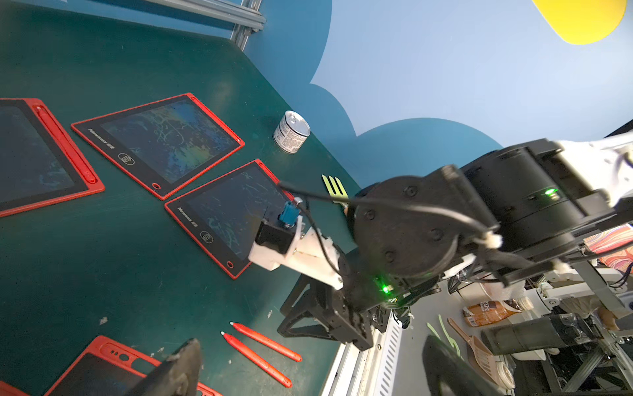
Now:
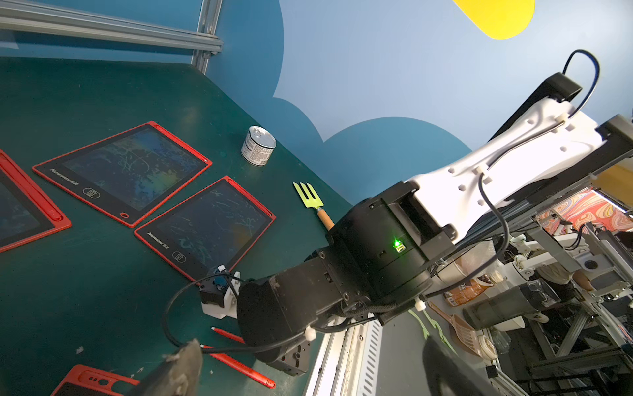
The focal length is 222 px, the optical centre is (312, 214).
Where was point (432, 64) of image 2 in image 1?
[490, 64]
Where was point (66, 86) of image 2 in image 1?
[109, 46]
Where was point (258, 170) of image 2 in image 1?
[288, 157]
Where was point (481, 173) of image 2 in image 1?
moved
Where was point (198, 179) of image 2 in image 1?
[230, 159]
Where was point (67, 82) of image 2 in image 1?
[111, 42]
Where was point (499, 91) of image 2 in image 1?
[564, 103]
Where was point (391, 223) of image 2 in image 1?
moved
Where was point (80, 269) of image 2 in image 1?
[109, 236]
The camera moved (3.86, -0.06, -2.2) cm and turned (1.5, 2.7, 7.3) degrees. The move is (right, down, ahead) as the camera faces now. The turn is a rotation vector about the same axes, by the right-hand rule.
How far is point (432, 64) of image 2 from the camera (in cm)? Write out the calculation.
In image 1: (490, 64)
Lens distortion: small, but non-square pixels can throw off triangulation
Estimated depth ≈ 54.1 cm
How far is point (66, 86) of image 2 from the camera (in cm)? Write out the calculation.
In image 1: (109, 46)
Lens distortion: small, but non-square pixels can throw off triangulation
Estimated depth ≈ 39.8 cm
